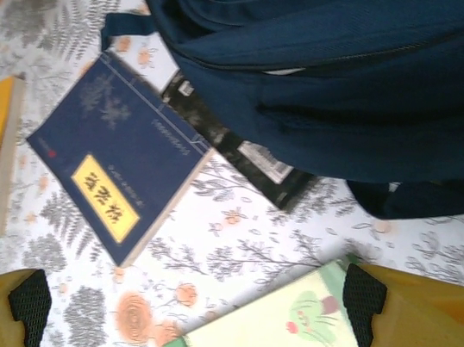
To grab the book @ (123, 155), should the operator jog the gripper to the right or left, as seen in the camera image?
left
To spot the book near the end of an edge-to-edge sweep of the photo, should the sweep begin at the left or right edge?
right
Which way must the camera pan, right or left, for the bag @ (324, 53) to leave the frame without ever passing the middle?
left
